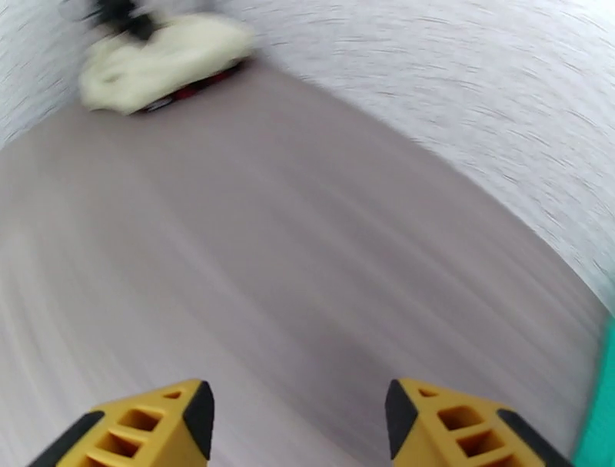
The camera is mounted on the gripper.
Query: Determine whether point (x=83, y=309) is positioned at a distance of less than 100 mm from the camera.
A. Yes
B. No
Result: B.
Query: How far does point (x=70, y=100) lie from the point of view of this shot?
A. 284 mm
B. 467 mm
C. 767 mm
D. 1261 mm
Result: B.
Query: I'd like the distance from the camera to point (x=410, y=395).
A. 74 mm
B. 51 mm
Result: A.
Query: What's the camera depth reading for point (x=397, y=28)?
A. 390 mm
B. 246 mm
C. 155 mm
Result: A.
